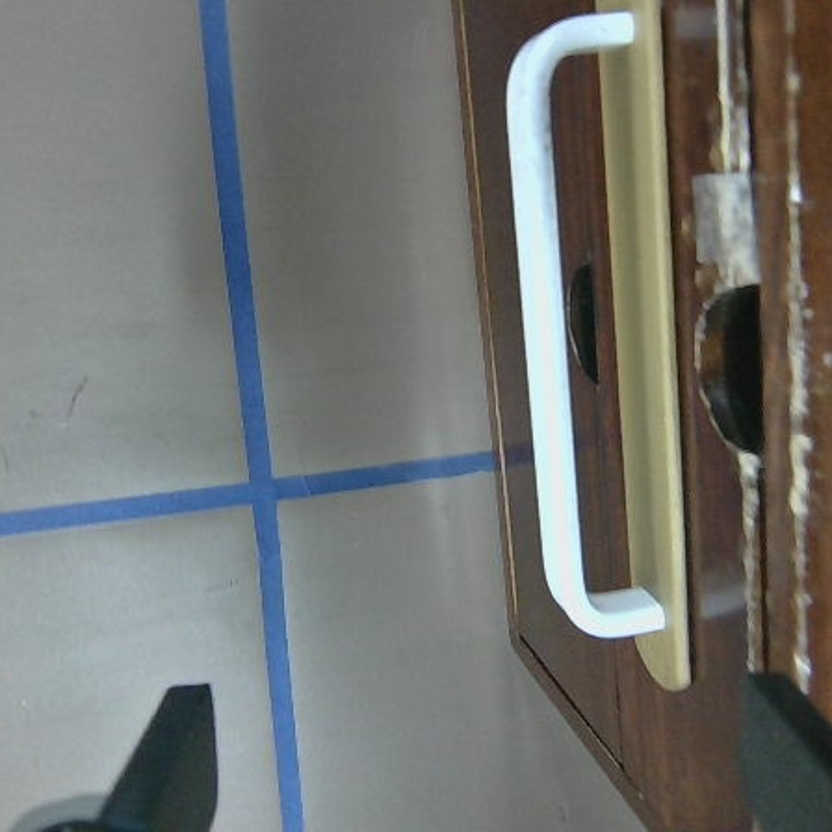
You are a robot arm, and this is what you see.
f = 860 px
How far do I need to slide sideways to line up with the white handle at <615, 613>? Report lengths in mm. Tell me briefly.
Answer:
Around 46 mm right.
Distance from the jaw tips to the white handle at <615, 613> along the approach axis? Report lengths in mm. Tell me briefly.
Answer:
81 mm forward.
